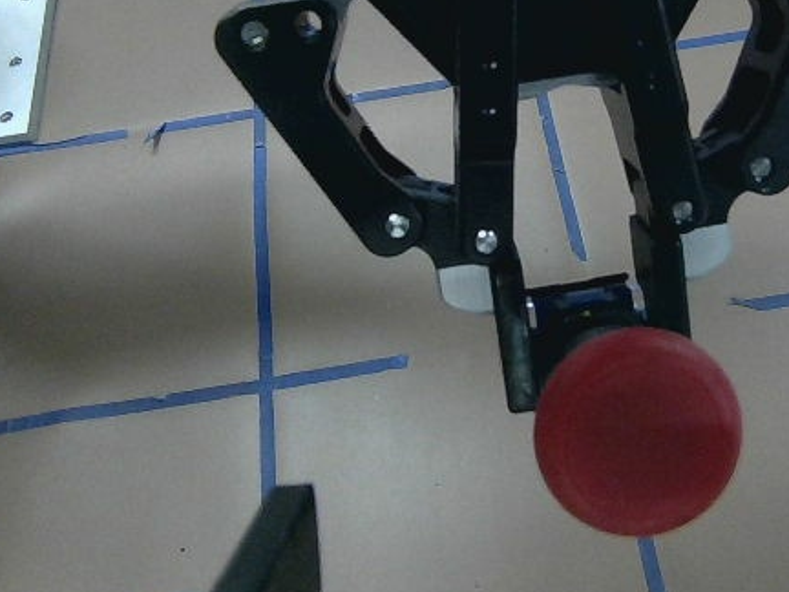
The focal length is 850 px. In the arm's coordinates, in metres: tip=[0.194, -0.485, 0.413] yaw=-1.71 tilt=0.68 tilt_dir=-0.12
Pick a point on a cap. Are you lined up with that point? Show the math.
Cap: at (636, 430)
Going straight down, the gripper lands at: (569, 508)
Gap right in the picture ≈ 0.013 m
Gap up in the picture ≈ 0.012 m
Picture right, in the arm's axes = (cos(yaw), sin(yaw)) = (cos(-1.71), sin(-1.71)) = (-0.139, -0.990)
Picture up, in the arm's axes = (-sin(yaw), cos(yaw)) = (0.990, -0.139)
Move = gap right × picture right + gap up × picture up = 0.013 × (-0.139, -0.990) + 0.012 × (0.990, -0.139) = (0.010, -0.015) m
New position = tip + move = (0.194, -0.485) + (0.010, -0.015) = (0.204, -0.500) m
Length of the move = √(0.010² + (-0.015)²) = 0.018 m
Lined up (within 0.02 m)? 0.018 < 0.02, so yes
